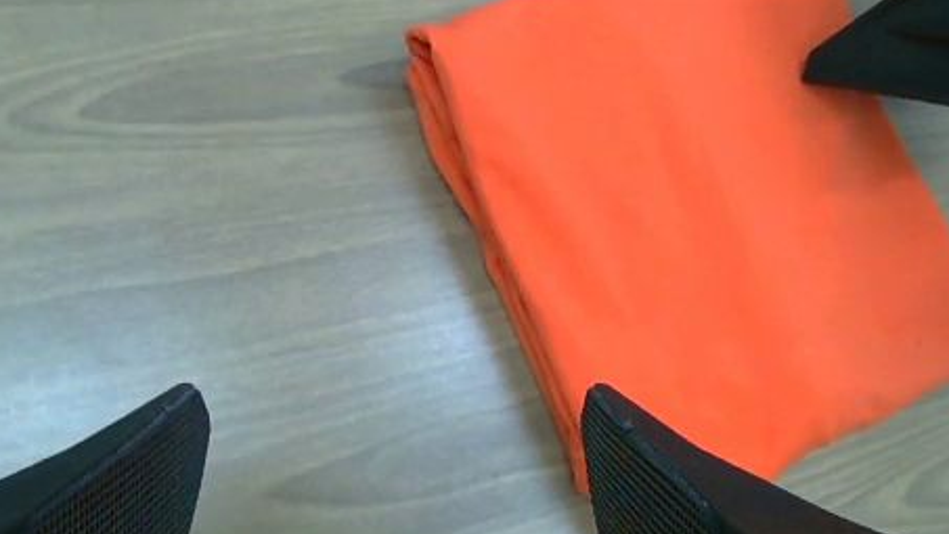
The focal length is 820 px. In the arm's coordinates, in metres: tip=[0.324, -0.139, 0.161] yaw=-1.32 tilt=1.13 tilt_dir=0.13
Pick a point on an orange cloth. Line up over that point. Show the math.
Orange cloth: at (719, 239)
Spot straight below the gripper: (303, 449)
Gap right in the picture ≈ 0.158 m
Gap up in the picture ≈ 0.083 m
Picture right, in the arm's axes = (cos(yaw), sin(yaw)) = (cos(-1.32), sin(-1.32)) = (0.248, -0.969)
Picture up, in the arm's axes = (-sin(yaw), cos(yaw)) = (0.969, 0.248)
Move = gap right * picture right + gap up * picture up = 0.158 * (0.248, -0.969) + 0.083 * (0.969, 0.248) = (0.120, -0.133) m
New position = tip + move = (0.324, -0.139) + (0.120, -0.133) = (0.444, -0.272) m
Length of the move = sqrt(0.120^2 + (-0.133)^2) = 0.179 m
Already lined up (within 0.02 m)? 0.179 >= 0.02, so no
